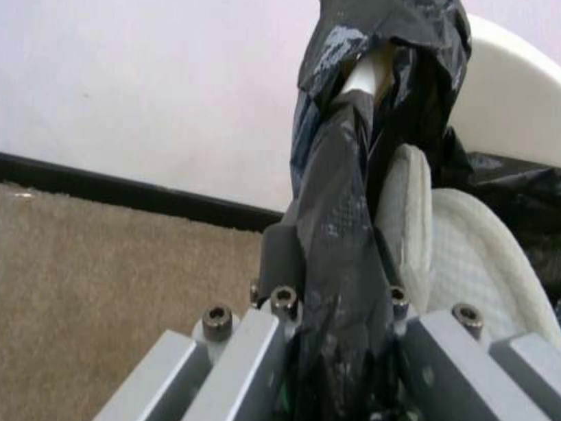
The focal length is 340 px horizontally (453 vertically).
| straight-line distance the black liner seen at (341, 234) to the spot at (531, 363) (inches) | 2.0 |
